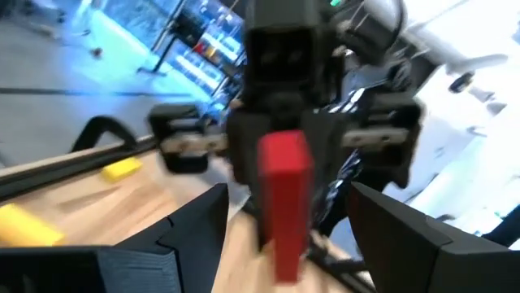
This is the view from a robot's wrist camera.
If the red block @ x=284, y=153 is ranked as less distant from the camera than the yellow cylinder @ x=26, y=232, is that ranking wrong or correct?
correct

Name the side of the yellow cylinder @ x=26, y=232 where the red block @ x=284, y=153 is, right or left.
right

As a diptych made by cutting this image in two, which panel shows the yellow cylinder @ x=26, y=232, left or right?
left

